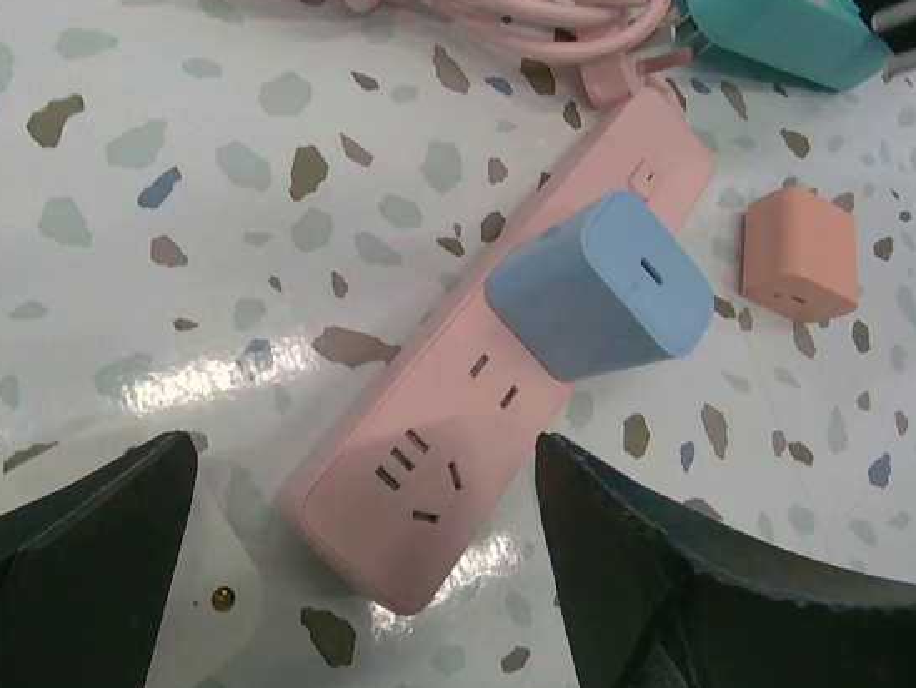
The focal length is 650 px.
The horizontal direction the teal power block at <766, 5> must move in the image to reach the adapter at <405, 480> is left.
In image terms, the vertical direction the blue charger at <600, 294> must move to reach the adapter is down.
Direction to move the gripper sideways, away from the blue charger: left.
